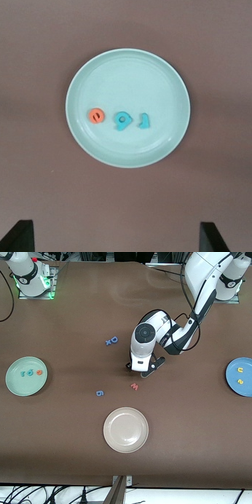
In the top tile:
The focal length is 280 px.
The green plate at (129, 78) lies ahead of the gripper tips, along the gripper axis, by 30.4 cm.
